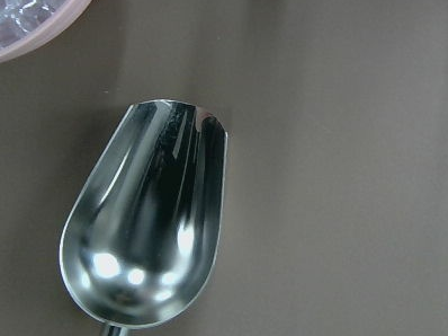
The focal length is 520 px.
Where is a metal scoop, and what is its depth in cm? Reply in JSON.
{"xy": [141, 232], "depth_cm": 34.3}
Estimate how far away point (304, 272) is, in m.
0.369
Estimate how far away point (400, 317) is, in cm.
36.9
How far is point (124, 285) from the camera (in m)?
0.338
